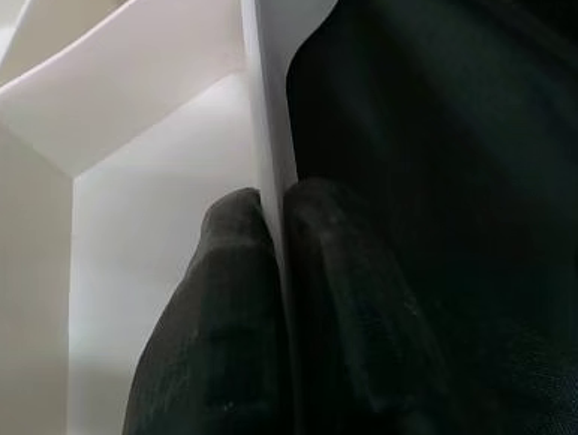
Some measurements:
Calculate the distance from the point at (184, 324) to the point at (110, 38). Measure in cm. Round it. Just the number. 7
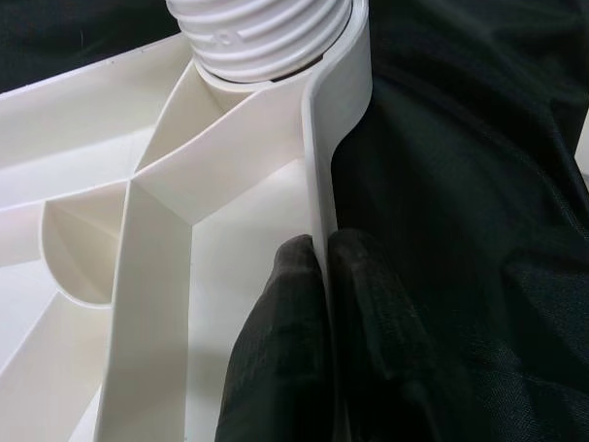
Calculate the distance from the point at (115, 85) to the point at (132, 247). Measure in cm. Round it. Just the number. 6
